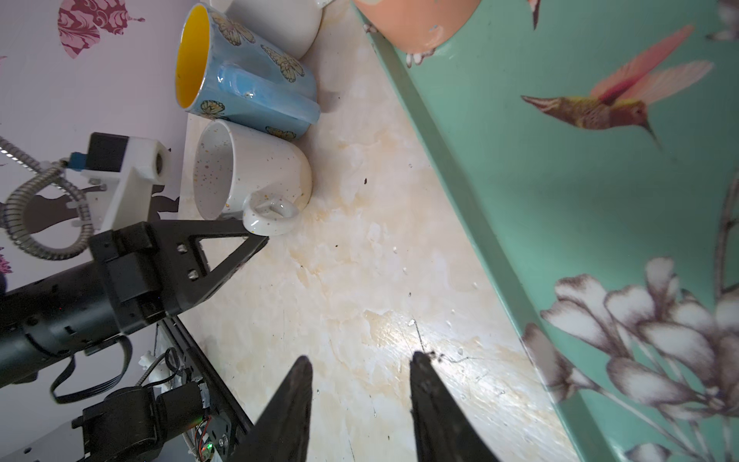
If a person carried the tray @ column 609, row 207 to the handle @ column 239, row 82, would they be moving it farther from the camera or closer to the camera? farther
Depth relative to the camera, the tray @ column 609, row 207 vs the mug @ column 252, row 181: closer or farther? closer
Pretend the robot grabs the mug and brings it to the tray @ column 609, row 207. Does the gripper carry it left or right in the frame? right
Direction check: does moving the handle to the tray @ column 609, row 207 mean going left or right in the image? right
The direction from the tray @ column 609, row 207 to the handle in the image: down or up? up
